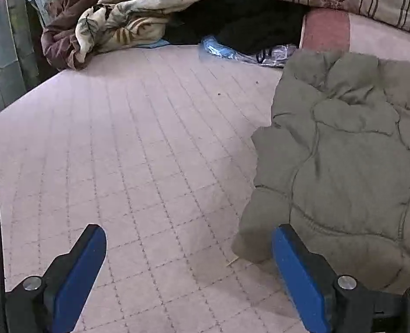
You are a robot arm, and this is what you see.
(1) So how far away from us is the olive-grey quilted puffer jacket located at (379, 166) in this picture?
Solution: 18.6 centimetres
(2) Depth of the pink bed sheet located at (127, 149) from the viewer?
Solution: 34.5 centimetres
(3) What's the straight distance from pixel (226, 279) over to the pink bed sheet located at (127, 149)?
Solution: 21.5 centimetres
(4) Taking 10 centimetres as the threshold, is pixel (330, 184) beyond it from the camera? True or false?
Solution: true
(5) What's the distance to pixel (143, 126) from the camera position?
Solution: 38.8 centimetres
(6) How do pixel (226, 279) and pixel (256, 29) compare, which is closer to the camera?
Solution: pixel (226, 279)
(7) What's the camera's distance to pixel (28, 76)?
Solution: 77.3 centimetres
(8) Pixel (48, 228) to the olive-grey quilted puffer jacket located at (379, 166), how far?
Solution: 31.4 centimetres
